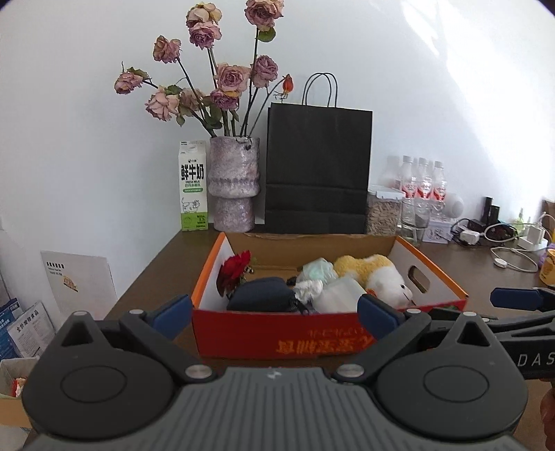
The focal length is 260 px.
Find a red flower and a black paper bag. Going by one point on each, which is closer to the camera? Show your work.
Red flower: pixel (230, 274), depth ≈ 34.1 cm
Black paper bag: pixel (318, 147), depth ≈ 60.0 cm
Comparison: 34.1 < 60.0
Closer: red flower
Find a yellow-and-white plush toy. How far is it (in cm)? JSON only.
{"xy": [376, 273], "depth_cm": 35.0}
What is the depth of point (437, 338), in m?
0.079
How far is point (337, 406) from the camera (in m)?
0.046
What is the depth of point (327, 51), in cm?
60.3
